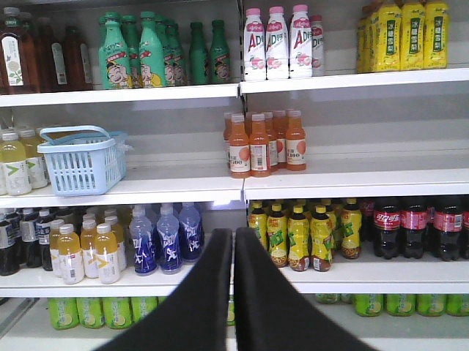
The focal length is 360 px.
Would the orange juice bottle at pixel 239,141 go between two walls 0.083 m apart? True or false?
True.
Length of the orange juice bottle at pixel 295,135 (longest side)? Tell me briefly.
Somewhere around 0.195 m.
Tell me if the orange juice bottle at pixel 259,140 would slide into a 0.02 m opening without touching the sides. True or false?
False.
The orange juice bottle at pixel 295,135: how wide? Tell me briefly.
Just about 0.061 m.
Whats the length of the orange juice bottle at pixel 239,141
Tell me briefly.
Approximately 0.200 m.
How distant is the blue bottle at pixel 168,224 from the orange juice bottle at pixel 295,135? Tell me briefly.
Roughly 0.498 m.
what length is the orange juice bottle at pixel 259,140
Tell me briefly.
Maybe 0.196 m.
